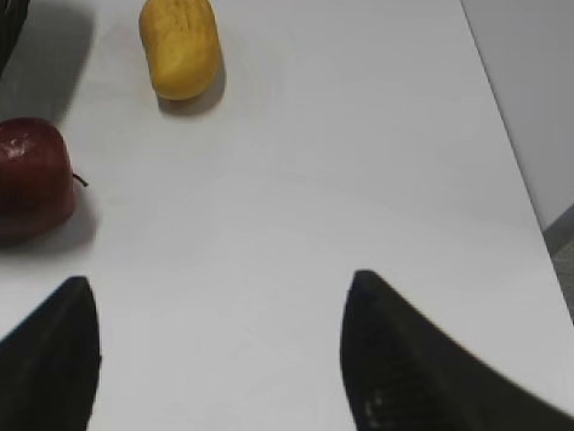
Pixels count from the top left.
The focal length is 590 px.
> What distance lies between the yellow-orange oval fruit at (181, 39) and the tips of the gripper, in m? Format: JSON
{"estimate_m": 0.364}
> I need to line up with the red apple at (3, 179). How far sideways, in m? Format: JSON Use signs: + is right.
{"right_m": -0.122}
> How much further along its pointing direction must the tool tip go to reach the level of the red apple at (3, 179), in m? Format: JSON
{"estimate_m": 0.216}
